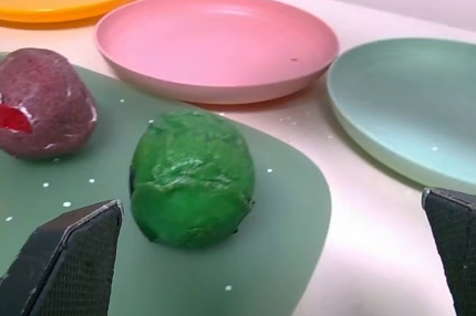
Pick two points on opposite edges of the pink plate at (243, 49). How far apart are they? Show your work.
True span ≈ 18.6 cm
Endpoints: (100, 49), (338, 49)
Span in pixels = 338 − 100 = 238 px
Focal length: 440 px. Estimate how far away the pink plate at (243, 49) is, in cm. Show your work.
Distance from the camera = focal length × true span ÷ span in pixels = 440 × 18.6 ÷ 238 = 34.4 cm
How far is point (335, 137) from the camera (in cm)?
27.9
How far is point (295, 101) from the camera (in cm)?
31.1
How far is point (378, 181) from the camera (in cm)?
24.6
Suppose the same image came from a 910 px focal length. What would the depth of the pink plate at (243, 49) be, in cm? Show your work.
Distance from the camera = focal length × true span ÷ span in pixels = 910 × 18.6 ÷ 238 = 71.1 cm
